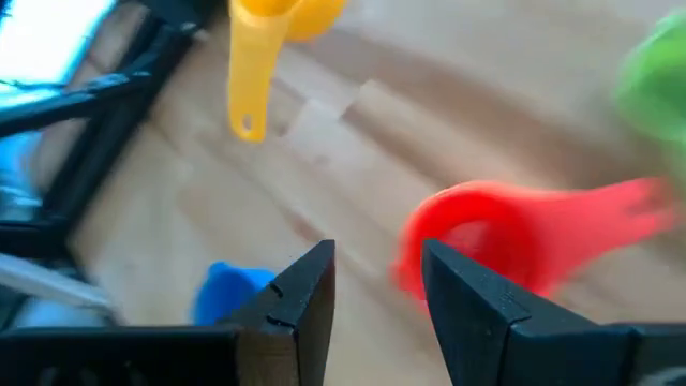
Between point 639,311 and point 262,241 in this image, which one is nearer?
point 639,311

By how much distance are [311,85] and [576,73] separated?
8.41 inches

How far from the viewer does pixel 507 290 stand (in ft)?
0.234

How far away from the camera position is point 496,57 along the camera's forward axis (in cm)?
26.5

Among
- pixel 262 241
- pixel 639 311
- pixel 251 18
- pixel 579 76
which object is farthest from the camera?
pixel 262 241

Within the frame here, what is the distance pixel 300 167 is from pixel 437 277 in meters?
0.242

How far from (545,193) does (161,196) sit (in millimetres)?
373

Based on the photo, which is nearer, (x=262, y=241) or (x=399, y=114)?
(x=399, y=114)

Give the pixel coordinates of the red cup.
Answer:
(482, 236)

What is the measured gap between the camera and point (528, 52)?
257 mm

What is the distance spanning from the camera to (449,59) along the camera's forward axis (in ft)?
0.916

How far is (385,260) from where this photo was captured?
0.906 ft

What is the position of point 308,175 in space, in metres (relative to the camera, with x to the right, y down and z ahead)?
(-0.038, -0.017, 0.315)

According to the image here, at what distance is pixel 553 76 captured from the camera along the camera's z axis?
0.813ft

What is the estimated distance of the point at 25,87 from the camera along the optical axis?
0.493 meters

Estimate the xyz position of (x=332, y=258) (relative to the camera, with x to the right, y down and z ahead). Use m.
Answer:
(-0.005, 0.017, 0.092)

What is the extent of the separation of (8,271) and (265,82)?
0.378 meters

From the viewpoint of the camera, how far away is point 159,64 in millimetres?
386
